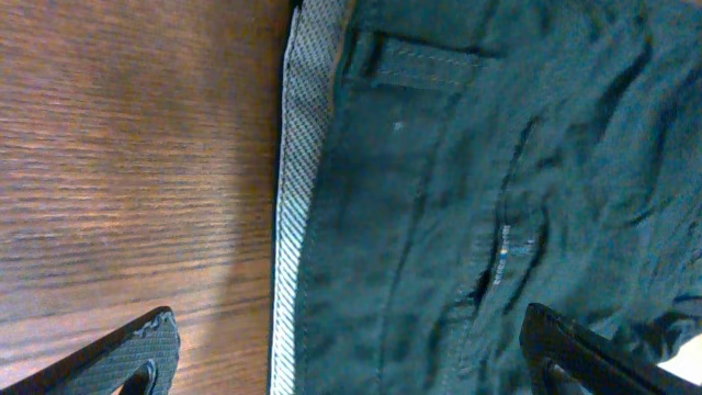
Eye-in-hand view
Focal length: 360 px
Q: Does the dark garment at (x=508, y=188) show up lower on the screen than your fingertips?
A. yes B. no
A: B
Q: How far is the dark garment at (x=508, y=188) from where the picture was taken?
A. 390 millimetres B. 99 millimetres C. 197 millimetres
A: C
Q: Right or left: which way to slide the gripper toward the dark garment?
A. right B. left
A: A
